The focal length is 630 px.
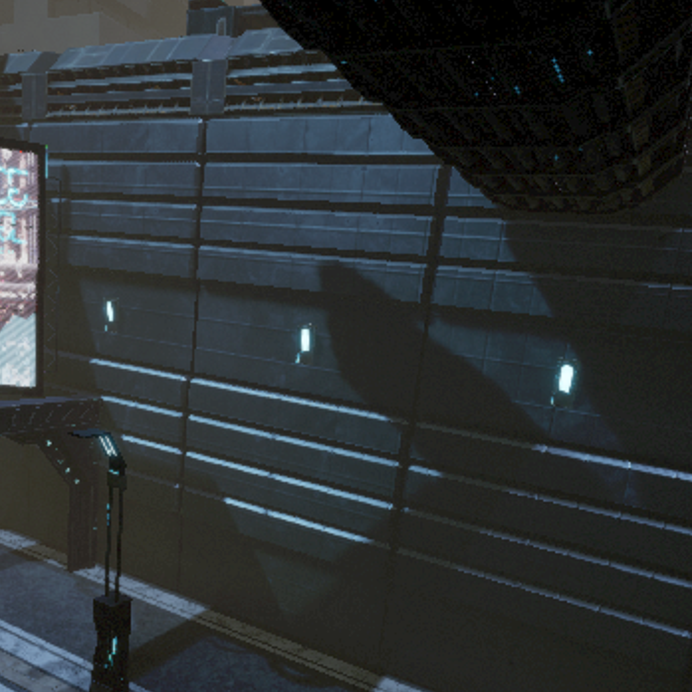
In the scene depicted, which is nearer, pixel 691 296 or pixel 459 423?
pixel 691 296

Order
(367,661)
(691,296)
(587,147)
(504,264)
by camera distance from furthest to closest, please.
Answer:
(367,661) → (504,264) → (691,296) → (587,147)

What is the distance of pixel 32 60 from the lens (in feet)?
62.9

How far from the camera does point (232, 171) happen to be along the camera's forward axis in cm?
1523

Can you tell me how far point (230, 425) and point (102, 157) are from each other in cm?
771

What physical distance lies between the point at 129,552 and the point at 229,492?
14.0 feet

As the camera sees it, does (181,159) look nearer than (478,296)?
No

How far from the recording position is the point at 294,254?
1455cm

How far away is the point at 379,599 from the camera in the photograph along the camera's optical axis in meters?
13.7

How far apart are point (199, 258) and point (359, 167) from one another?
452cm

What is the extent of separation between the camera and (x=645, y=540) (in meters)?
11.1

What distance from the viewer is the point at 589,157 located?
26.5 ft

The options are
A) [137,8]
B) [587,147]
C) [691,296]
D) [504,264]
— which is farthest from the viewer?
[137,8]

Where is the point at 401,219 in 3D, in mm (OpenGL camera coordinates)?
(1112, 2430, -13373)

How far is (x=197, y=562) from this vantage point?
632 inches

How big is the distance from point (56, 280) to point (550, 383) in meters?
13.3

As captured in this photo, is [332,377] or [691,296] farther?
[332,377]

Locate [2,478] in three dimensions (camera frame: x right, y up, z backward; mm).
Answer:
(-10826, -4273, -19493)

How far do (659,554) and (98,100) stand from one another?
16926mm

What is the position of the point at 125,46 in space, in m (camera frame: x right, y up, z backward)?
(-5.69, 7.51, -17.79)

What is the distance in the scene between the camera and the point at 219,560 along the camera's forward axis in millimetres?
15710

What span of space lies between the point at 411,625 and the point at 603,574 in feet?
14.3

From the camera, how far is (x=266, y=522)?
48.6ft
